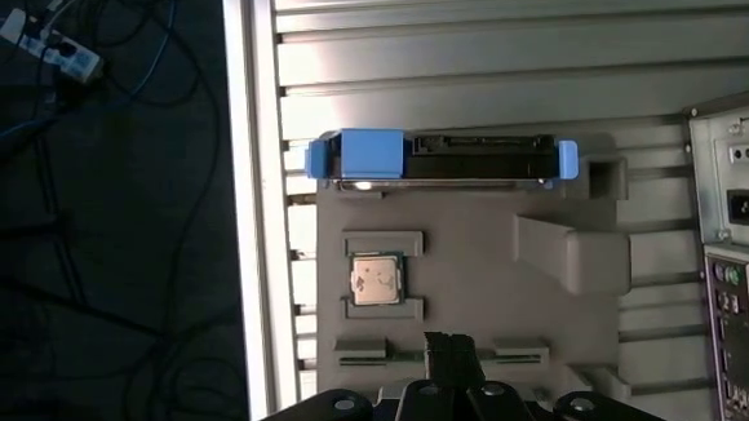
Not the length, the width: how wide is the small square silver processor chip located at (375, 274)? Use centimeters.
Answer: about 3.5cm
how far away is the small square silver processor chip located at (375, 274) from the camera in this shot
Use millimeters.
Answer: about 351mm
